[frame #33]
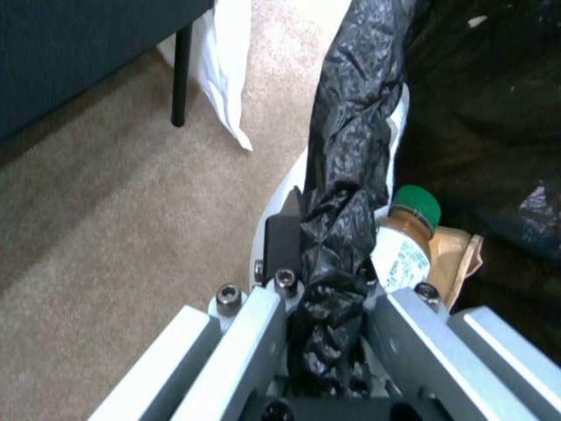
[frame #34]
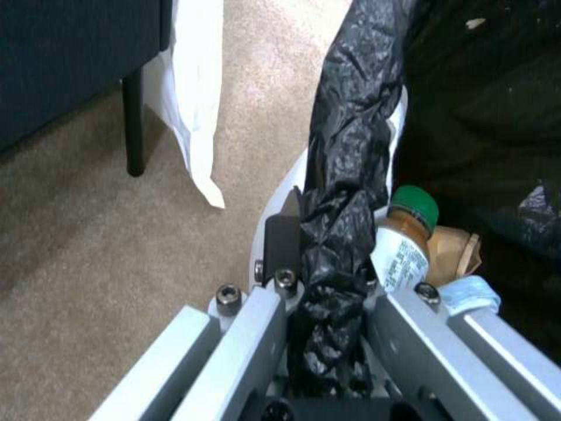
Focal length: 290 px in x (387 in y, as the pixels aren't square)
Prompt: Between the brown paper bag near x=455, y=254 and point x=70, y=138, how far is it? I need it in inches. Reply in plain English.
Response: About 21.1 inches, straight-line.

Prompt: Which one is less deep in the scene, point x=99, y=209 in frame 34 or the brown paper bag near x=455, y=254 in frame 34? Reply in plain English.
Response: Should be the brown paper bag near x=455, y=254 in frame 34.

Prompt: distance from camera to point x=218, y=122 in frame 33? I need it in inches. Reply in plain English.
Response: Roughly 23.6 inches.

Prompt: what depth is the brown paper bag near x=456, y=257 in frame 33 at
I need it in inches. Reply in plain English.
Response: Estimated at 10.1 inches.

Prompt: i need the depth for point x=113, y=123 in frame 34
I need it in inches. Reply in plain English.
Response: Maybe 19.1 inches.

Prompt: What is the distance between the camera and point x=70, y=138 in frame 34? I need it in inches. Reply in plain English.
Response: Somewhere near 17.6 inches.

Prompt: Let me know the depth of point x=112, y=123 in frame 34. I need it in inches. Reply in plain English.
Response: About 19.1 inches from the camera.

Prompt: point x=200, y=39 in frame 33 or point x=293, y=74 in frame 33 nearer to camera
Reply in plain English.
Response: I'd say point x=200, y=39 in frame 33.

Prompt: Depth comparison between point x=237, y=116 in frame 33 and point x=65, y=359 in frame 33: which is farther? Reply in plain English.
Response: point x=237, y=116 in frame 33

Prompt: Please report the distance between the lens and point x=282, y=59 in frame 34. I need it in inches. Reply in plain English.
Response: It's 29.3 inches away.

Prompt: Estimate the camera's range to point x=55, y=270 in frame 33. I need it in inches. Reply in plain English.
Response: Maybe 15.4 inches.

